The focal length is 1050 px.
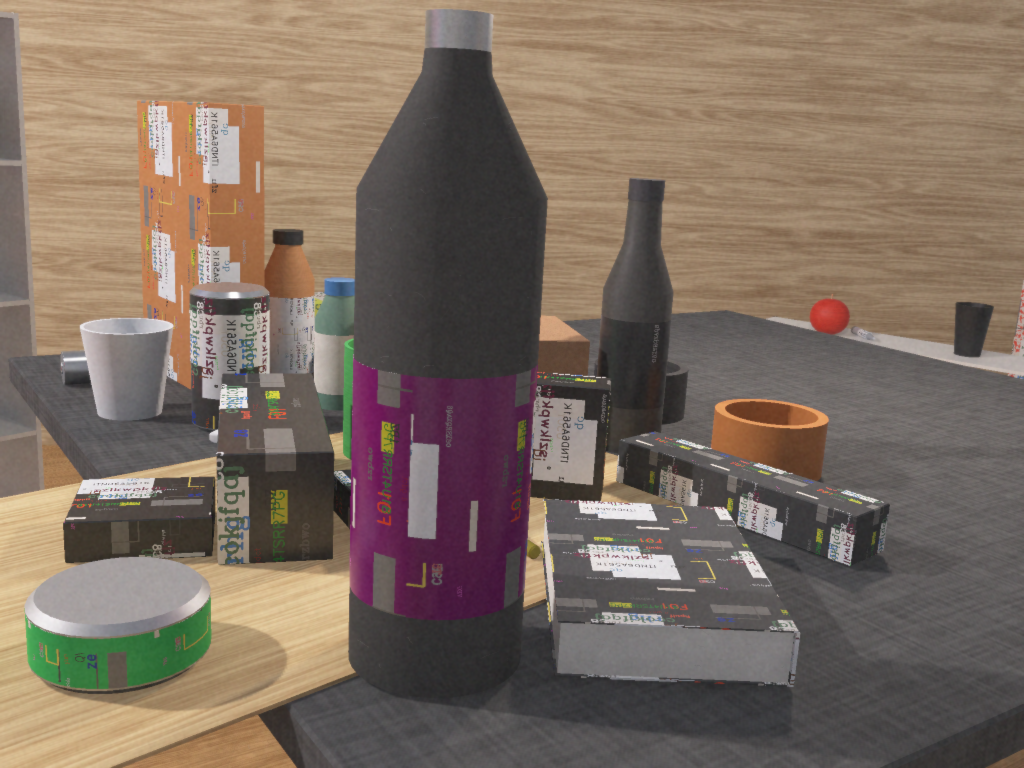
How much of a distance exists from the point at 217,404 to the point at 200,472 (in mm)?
109

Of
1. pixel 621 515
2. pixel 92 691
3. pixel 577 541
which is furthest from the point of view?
pixel 621 515

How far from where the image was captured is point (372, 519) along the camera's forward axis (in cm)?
48.5

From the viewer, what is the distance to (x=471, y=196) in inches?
17.38

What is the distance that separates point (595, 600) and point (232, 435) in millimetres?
255

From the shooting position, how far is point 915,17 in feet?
10.51

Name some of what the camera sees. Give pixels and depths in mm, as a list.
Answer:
- bottle (637,319): 871 mm
- can (118,625): 475 mm

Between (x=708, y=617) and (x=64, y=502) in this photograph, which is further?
(x=64, y=502)

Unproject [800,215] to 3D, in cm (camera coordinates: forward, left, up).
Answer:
(331.3, -91.3, 53.3)

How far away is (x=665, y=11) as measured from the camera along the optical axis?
3.12 metres

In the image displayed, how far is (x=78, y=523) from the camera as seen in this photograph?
61.4cm

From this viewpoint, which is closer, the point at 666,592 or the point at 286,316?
the point at 666,592

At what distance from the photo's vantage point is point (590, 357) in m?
1.28

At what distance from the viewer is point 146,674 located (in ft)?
1.58

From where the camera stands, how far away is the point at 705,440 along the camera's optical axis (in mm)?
954

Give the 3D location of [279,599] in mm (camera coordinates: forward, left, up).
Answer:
(587, 130, -121)

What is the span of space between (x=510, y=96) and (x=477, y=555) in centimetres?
281.7

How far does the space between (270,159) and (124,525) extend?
8.684ft
